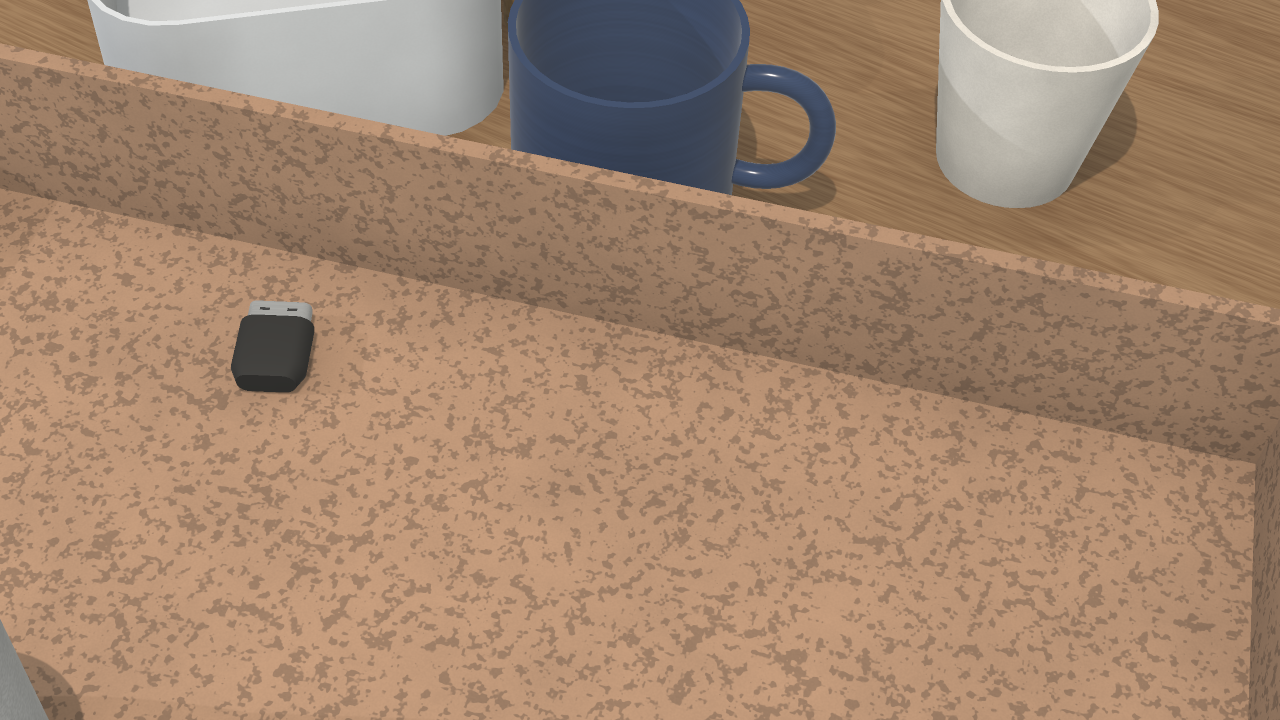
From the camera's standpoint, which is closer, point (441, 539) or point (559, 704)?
point (559, 704)

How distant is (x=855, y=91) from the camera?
2.428 feet

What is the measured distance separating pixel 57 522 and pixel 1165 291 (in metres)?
0.381

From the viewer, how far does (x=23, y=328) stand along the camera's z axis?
634 millimetres

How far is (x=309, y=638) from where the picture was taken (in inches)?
21.89

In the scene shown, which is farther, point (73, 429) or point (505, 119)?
point (505, 119)

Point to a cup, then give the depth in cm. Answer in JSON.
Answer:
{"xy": [1027, 107], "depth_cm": 64.5}

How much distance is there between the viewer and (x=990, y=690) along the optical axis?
0.554 meters

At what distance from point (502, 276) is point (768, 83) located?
4.81 inches

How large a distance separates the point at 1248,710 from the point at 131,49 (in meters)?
0.463

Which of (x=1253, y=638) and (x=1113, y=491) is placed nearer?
(x=1253, y=638)

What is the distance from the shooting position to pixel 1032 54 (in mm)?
711

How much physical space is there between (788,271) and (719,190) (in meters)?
0.071

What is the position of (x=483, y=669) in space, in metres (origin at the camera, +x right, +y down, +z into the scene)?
(-0.050, 0.100, 0.551)

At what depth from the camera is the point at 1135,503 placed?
60.3 cm

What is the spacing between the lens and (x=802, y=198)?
2.288 feet

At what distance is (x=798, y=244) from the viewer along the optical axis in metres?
0.590

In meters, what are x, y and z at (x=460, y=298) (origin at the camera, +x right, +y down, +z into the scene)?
(-0.068, -0.023, 0.652)
